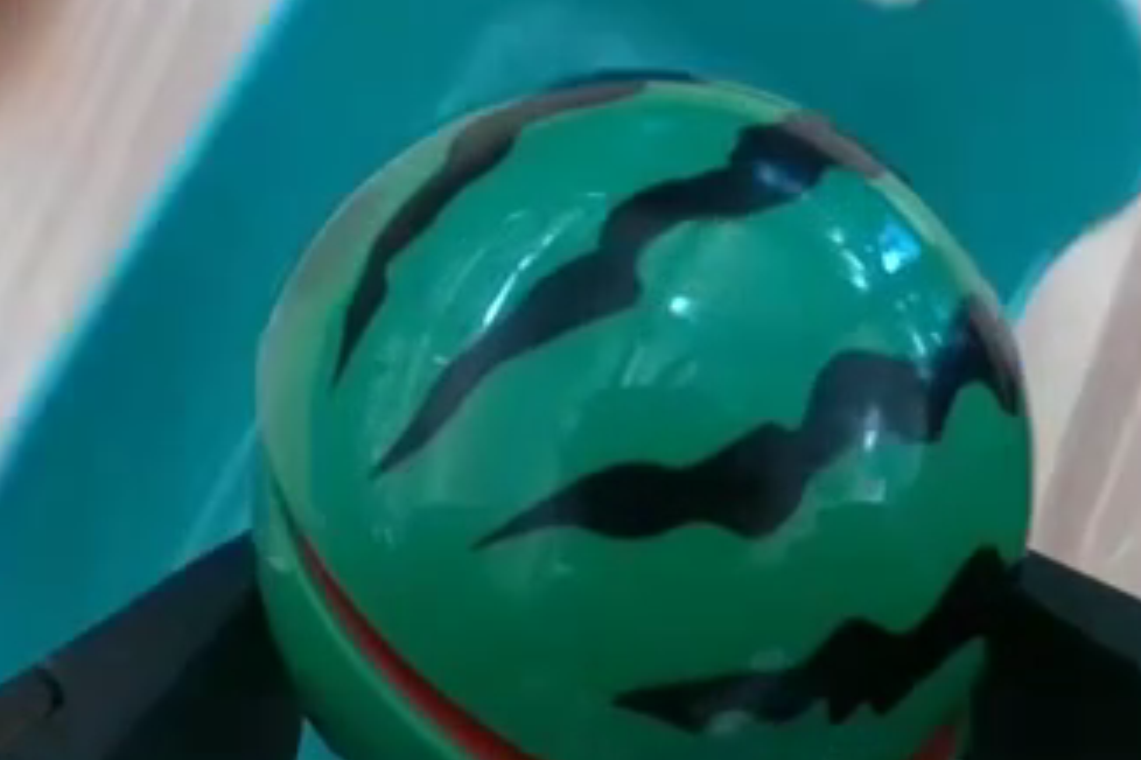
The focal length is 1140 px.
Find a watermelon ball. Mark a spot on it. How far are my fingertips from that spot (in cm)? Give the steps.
Where the fingertips would meet: at (635, 583), depth ≈ 11.0 cm
Watermelon ball: at (642, 404), depth ≈ 6.9 cm
Forward = object depth - fingertip depth = 6.9 - 11.0 = -4.1 cm
Right of the fingertips ≈ -0.3 cm
Down from the fingertips ≈ -1.8 cm
Distance = sqrt(forward^2 + right^2 + down^2) = sqrt((-4.1)^2 + (-0.3)^2 + (-1.8)^2) = 4.5 cm
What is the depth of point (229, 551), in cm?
9.8
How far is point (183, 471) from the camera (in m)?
0.16
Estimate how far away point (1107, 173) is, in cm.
15.3
